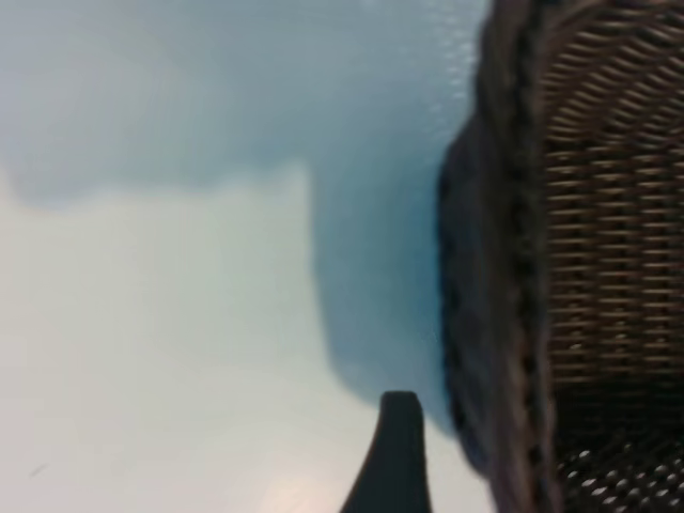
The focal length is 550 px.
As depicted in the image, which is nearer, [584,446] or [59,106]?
[59,106]

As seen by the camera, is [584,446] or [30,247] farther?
[584,446]

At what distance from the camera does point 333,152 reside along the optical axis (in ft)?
0.72

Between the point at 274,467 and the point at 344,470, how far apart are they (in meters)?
0.03

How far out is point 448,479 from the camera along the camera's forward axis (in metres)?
0.25

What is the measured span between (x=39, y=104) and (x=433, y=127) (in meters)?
0.15

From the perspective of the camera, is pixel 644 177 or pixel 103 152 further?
pixel 644 177

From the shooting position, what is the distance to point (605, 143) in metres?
0.25

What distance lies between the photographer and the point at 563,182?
0.25 meters

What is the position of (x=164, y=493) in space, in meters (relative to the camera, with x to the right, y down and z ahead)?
(-0.070, 0.095, 0.211)

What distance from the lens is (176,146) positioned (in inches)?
7.96

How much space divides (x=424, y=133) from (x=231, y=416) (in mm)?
139

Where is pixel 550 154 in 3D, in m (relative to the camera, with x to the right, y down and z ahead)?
(0.090, -0.039, 0.248)

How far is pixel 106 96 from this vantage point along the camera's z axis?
196mm

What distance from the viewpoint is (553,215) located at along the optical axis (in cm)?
25.2

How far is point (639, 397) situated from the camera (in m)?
0.27

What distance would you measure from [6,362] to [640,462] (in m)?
0.27
